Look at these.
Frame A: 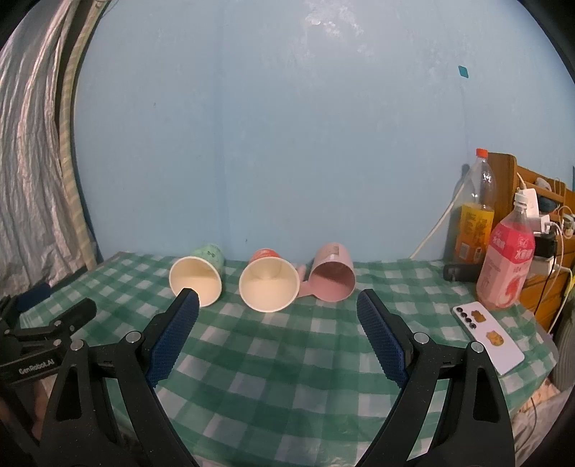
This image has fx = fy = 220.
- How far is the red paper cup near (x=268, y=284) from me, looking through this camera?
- About 34.4 centimetres
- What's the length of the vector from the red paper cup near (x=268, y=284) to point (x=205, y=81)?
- About 43.4 centimetres
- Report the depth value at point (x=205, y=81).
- About 37.7 centimetres
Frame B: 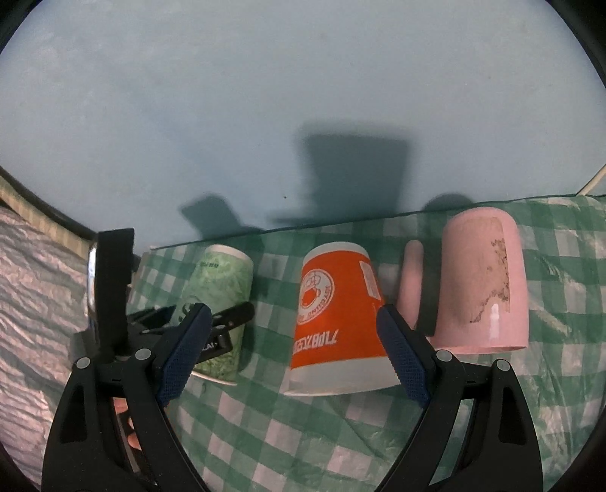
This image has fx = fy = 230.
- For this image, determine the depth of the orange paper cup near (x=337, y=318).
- About 13.3 centimetres
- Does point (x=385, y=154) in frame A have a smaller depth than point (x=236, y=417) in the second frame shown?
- No
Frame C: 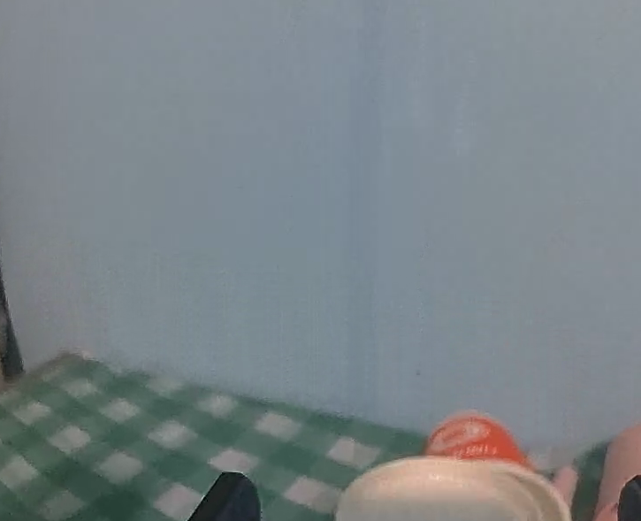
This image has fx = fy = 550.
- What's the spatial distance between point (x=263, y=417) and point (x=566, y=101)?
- About 33.7 centimetres
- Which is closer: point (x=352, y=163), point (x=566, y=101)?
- Point (x=566, y=101)
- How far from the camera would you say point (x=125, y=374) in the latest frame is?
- About 52.2 centimetres
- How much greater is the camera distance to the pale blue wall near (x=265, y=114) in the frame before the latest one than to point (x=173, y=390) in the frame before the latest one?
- About 8.9 centimetres
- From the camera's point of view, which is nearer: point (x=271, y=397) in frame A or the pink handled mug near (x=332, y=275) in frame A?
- Point (x=271, y=397) in frame A
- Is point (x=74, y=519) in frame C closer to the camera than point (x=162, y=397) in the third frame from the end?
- No
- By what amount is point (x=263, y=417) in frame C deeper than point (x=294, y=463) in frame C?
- About 6.7 centimetres
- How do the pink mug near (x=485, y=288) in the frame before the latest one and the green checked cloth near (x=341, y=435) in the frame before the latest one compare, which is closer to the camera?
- The pink mug
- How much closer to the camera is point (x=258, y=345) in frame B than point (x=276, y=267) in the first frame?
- 9.1 centimetres
